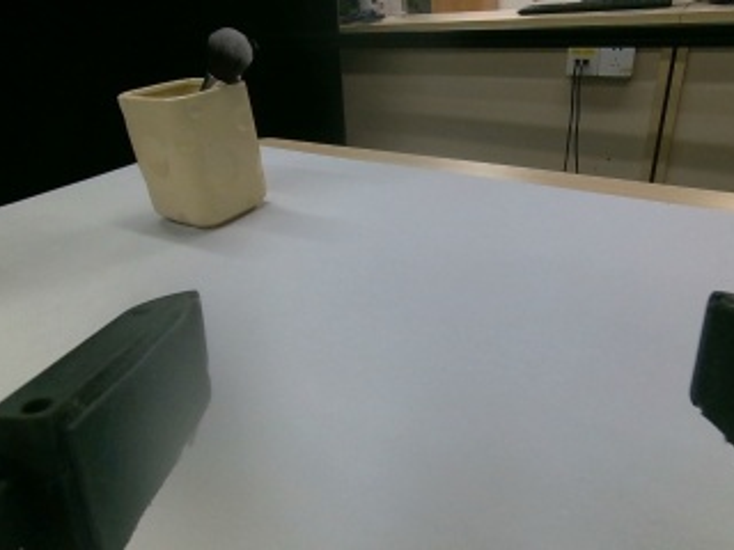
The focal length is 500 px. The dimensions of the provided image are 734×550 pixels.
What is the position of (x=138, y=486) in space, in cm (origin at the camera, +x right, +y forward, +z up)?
(-3.2, 7.2, -3.0)

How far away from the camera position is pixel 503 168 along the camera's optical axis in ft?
1.817

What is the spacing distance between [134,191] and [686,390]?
528 mm

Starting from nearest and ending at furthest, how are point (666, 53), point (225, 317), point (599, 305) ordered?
point (599, 305), point (225, 317), point (666, 53)

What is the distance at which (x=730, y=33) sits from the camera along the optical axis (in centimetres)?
84.9

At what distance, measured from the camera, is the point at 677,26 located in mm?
891

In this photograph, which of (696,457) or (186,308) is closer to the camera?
(186,308)

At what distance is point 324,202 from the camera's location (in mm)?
458

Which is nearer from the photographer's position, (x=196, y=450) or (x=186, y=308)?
(x=186, y=308)

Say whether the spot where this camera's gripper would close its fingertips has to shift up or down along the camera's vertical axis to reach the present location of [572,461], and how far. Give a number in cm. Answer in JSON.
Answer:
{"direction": "down", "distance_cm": 6.7}

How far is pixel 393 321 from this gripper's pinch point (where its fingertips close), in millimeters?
175

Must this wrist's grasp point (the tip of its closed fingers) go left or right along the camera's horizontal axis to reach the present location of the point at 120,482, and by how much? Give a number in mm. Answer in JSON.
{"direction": "left", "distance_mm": 49}

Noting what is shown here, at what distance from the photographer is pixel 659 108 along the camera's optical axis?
126.9cm

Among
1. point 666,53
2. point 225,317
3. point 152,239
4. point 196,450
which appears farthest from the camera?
point 666,53

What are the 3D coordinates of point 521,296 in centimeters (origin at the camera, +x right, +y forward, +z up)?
(9.3, 29.4, -1.3)

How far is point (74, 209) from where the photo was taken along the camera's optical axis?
0.512 metres

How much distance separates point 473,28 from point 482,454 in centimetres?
118.2

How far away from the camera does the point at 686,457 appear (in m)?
0.185

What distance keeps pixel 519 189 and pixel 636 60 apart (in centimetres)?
109.4

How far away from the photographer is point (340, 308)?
0.304 m

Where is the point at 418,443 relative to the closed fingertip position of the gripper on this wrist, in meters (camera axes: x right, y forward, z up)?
(0.005, 0.096, -0.064)

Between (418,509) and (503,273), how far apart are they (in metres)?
0.177

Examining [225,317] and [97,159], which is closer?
[225,317]

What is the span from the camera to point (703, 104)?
1.222 meters

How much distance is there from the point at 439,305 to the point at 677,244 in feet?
0.586

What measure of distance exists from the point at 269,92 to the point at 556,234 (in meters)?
1.090

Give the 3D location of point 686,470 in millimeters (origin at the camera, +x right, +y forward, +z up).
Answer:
(122, 180, -75)
